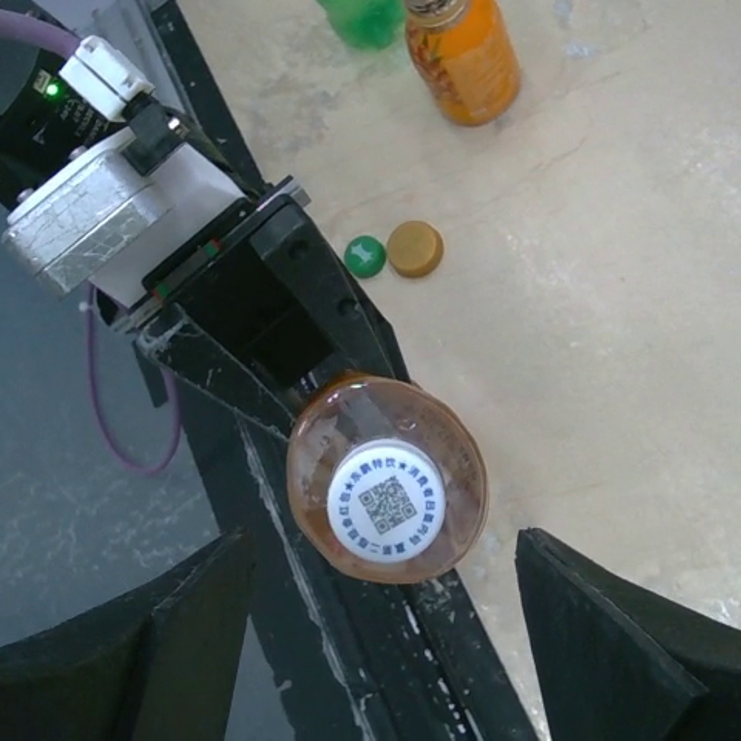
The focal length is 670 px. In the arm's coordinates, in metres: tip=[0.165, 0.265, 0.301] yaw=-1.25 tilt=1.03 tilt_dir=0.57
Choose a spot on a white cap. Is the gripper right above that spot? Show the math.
White cap: pixel (385, 490)
Spot straight below the gripper: (412, 543)
Error right in the image: about -0.005 m
Error up in the image: about 0.012 m
Image right, in the arm's axes = (cos(yaw), sin(yaw)) = (cos(-1.25), sin(-1.25)) = (0.315, -0.949)
Image up, in the arm's axes = (-sin(yaw), cos(yaw)) = (0.949, 0.315)
Move = error right * image right + error up * image up = -0.005 * (0.315, -0.949) + 0.012 * (0.949, 0.315) = (0.010, 0.009) m
Target = tip + move = (0.165, 0.265) + (0.010, 0.009) = (0.175, 0.274) m
Distance to move = sqrt(0.010^2 + 0.009^2) = 0.013 m
Lined up (within 0.02 m)? 0.013 < 0.02, so yes
